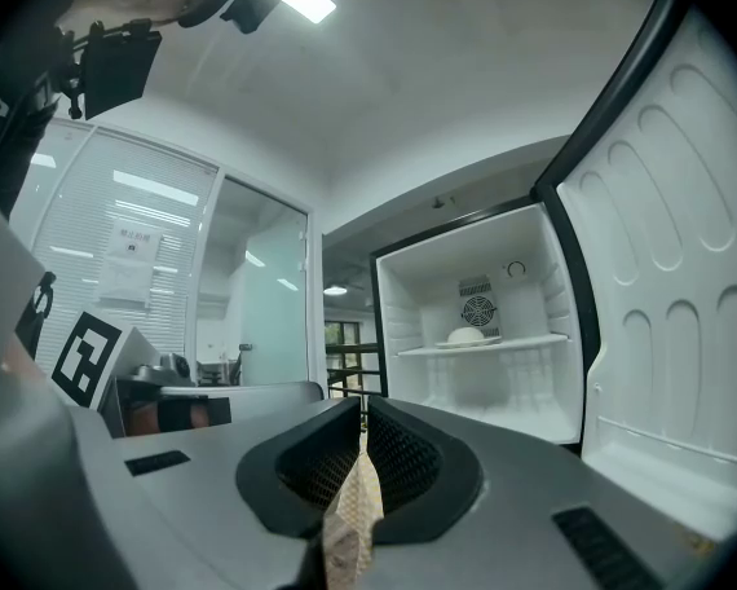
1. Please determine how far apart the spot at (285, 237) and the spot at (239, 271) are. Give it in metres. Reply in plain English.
Straight-line distance, the spot at (285, 237) to the spot at (239, 271): 0.58 m.
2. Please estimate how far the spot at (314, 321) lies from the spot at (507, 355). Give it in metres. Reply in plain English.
The distance from the spot at (314, 321) to the spot at (507, 355) is 1.63 m.
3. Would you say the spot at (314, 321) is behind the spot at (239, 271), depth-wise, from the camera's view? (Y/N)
Y
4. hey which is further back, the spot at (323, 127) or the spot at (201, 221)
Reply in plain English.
Between the spot at (323, 127) and the spot at (201, 221), the object deeper in the scene is the spot at (323, 127).
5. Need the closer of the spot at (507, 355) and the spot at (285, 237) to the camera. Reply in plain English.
Between the spot at (507, 355) and the spot at (285, 237), the one that comes first in depth is the spot at (507, 355).
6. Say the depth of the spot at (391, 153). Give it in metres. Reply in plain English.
Seen from the camera, the spot at (391, 153) lies at a depth of 1.72 m.
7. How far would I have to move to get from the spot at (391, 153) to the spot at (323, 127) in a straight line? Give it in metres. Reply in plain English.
The vector from the spot at (391, 153) to the spot at (323, 127) has a length of 1.31 m.
